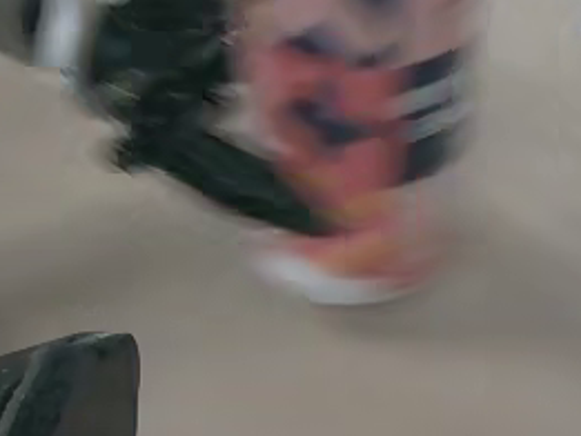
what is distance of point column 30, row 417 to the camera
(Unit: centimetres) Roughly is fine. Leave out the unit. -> 7
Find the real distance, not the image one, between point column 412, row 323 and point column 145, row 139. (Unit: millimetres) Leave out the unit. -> 108
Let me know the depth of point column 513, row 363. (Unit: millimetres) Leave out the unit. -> 261
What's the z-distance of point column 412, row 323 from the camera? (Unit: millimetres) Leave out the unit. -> 285
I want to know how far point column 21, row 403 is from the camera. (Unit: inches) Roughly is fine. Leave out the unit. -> 3
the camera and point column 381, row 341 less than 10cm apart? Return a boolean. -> false
